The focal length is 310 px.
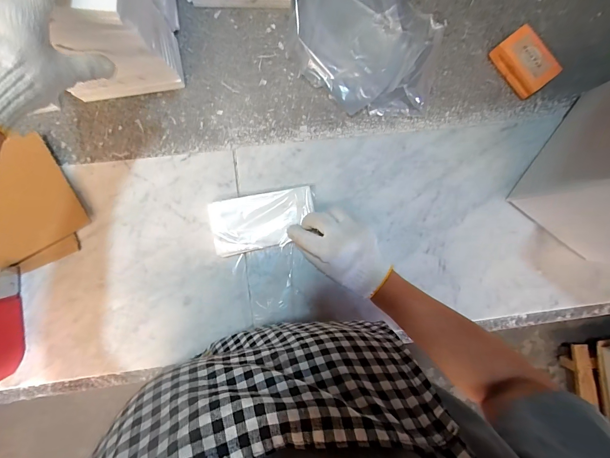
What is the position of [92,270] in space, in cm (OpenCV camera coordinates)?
(-30.6, 6.0, 44.2)

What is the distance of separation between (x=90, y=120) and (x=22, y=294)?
26.8 cm

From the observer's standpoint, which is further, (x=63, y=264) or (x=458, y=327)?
(x=63, y=264)

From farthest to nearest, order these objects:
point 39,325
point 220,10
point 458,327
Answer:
point 220,10
point 39,325
point 458,327

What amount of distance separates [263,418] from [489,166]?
1.611 ft

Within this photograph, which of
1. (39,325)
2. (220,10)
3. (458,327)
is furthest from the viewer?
(220,10)

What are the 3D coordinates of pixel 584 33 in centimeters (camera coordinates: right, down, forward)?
(48.7, -34.0, 53.5)

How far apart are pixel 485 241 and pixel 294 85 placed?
388 mm

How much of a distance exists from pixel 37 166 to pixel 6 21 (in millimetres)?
234

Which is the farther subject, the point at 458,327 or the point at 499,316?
the point at 499,316

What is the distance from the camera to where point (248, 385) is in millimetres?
204

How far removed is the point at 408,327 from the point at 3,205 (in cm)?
56.0

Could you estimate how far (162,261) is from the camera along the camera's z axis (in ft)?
1.472

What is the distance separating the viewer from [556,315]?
0.503 meters

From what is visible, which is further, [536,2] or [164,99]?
[536,2]

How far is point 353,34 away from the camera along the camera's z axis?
18.77 inches

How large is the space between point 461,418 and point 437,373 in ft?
0.598

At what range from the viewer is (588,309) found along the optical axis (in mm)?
506

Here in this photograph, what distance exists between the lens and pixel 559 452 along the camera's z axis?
20.6 cm

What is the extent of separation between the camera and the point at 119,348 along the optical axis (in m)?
0.442

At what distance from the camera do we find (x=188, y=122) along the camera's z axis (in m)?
0.471

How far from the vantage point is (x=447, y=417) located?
18.5cm

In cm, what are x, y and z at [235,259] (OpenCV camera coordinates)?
(-10.4, 4.5, 45.7)
